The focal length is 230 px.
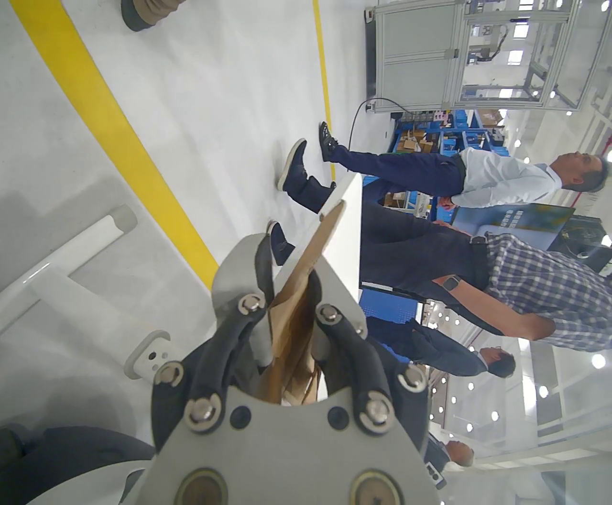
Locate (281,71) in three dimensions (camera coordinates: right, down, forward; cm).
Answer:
(-5.2, -91.9, 110.2)

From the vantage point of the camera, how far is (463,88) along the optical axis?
2421 millimetres

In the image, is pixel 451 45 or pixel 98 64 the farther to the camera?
pixel 451 45

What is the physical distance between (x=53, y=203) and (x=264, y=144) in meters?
0.85

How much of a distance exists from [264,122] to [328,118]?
0.88 m

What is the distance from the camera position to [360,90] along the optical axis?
235.3 centimetres

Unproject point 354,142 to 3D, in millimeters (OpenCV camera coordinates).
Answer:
(668, -1233, 2451)

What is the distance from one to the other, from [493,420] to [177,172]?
22.553 feet

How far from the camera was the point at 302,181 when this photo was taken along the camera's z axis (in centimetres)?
124.3

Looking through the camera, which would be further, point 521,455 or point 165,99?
point 521,455

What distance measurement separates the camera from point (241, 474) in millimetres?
46

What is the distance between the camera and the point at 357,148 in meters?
2.61

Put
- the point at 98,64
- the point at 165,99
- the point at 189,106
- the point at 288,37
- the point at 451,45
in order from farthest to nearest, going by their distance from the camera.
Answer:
the point at 451,45 > the point at 288,37 > the point at 189,106 > the point at 165,99 > the point at 98,64

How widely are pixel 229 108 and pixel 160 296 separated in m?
0.73

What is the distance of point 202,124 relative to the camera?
774 millimetres

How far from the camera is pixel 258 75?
968 mm

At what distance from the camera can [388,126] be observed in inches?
167.35
